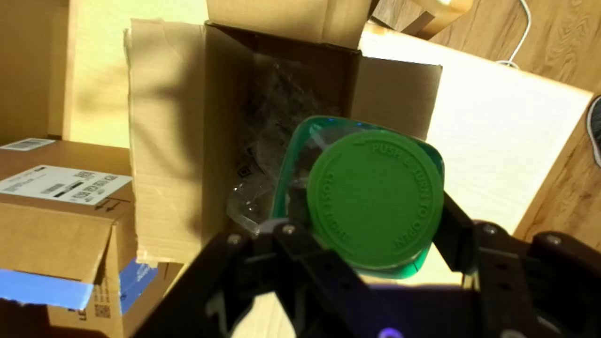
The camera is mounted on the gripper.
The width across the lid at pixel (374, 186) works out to 57 mm.
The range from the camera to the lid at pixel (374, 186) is 145 mm.
